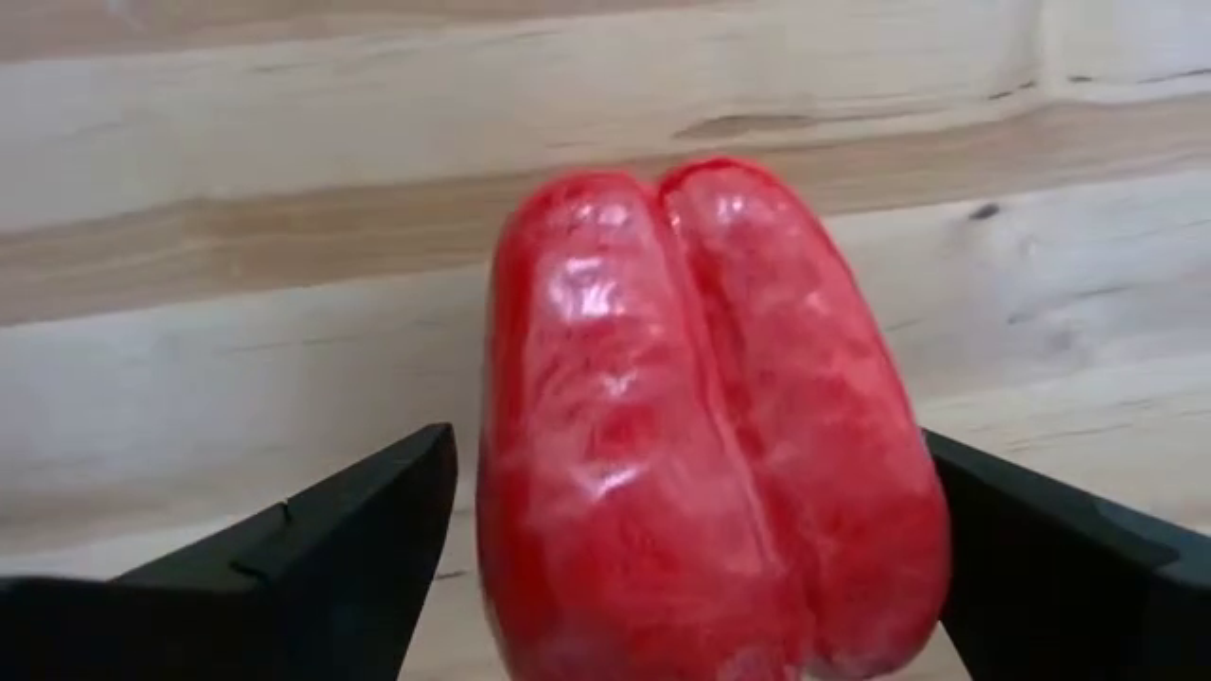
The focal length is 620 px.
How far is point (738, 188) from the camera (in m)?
0.09
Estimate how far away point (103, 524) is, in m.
0.12
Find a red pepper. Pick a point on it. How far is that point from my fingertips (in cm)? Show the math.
Where the fingertips would meet: pixel (676, 444), depth ≈ 10.9 cm
Red pepper: pixel (712, 507), depth ≈ 7.2 cm
Ahead = object depth − fingertip depth = 7.2 − 10.9 = -3.7 cm
Right of the fingertips ≈ 0.1 cm
Down from the fingertips ≈ 0.1 cm
Total distance = √(ahead² + right² + down²) = √((-3.7)² + 0.1² + 0.1²) = 3.7 cm
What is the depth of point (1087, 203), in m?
0.14
